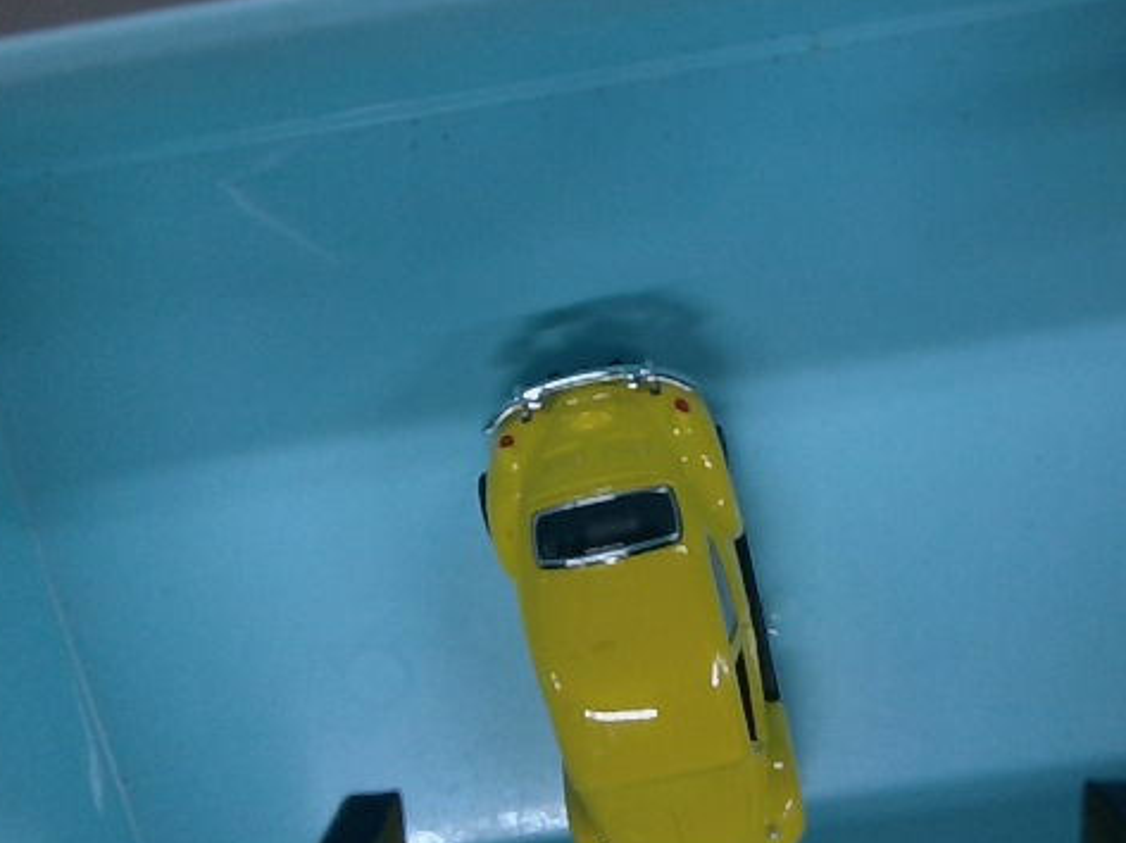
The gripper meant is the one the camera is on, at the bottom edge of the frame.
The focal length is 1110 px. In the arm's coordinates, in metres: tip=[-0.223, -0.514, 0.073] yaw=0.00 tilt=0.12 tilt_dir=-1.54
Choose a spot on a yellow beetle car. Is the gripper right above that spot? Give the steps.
Yellow beetle car: pixel (610, 508)
Spot straight below the gripper: (720, 689)
Error right in the image ≈ -0.019 m
Error up in the image ≈ 0.032 m
Image right, in the arm's axes = (cos(yaw), sin(yaw)) = (cos(0.00), sin(0.00)) = (1.000, 0.000)
Image up, in the arm's axes = (-sin(yaw), cos(yaw)) = (0.000, 1.000)
Move = error right * image right + error up * image up = -0.019 * (1.000, 0.000) + 0.032 * (0.000, 1.000) = (-0.019, 0.032) m
Goal = tip + move = (-0.223, -0.514) + (-0.019, 0.032) = (-0.242, -0.482) m
Distance to move = sqrt((-0.019)^2 + 0.032^2) = 0.037 m
Lined up (within 0.02 m)? 0.037 >= 0.02, so no
